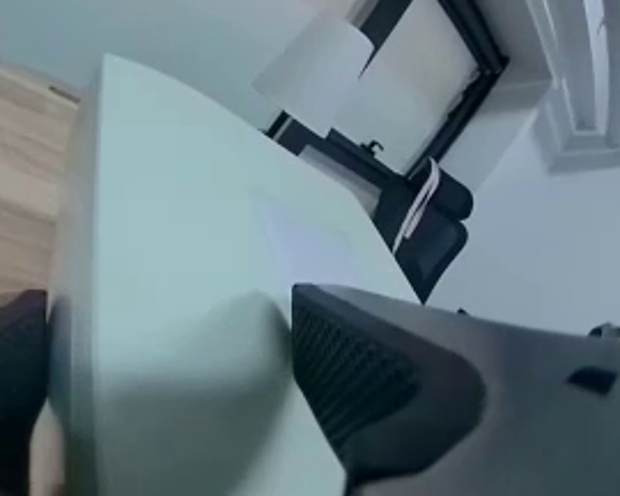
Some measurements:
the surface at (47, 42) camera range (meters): 0.60
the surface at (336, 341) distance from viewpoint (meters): 0.09
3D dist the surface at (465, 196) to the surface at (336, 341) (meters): 1.69
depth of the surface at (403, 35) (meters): 1.23
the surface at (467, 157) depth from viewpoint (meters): 1.72
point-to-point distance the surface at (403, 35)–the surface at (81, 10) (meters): 1.17
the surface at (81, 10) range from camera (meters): 0.60
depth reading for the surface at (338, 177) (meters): 1.54
